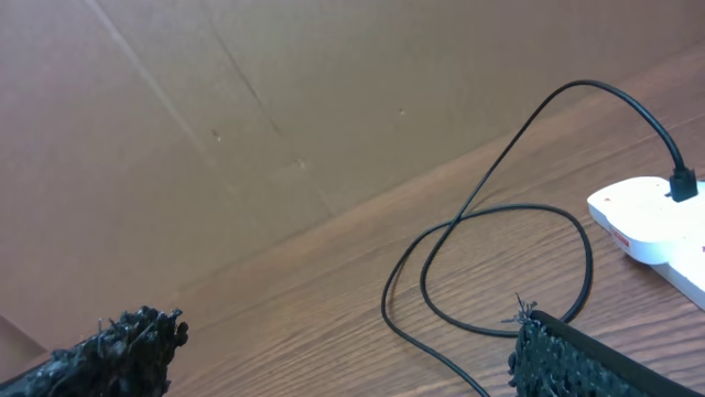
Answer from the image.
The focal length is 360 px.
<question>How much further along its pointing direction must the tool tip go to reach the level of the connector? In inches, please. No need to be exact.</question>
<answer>6 inches</answer>
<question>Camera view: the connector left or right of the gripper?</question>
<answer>right</answer>
